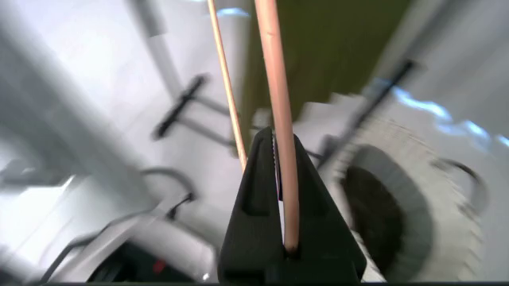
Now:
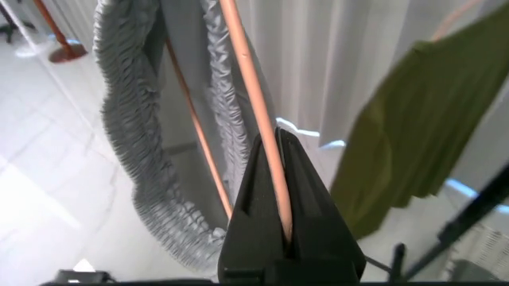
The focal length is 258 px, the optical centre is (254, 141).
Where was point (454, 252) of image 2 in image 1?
[357, 137]
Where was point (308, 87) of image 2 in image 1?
out of view
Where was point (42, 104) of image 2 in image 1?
out of view
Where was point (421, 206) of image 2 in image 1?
[354, 102]
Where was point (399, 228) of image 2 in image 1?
[330, 121]
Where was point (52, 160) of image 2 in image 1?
out of view
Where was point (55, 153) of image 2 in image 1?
out of view
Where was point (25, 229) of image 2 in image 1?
out of view
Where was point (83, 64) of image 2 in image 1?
out of view
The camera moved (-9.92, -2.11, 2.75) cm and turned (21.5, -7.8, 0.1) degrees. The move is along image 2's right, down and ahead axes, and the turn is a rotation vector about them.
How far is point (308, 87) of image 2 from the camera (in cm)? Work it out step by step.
Same point in image 1: out of view, so can't triangulate
Depth by eye ≈ 138.6 cm
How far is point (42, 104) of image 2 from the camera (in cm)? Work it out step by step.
Same point in image 1: out of view, so can't triangulate
Depth by eye ≈ 202.7 cm
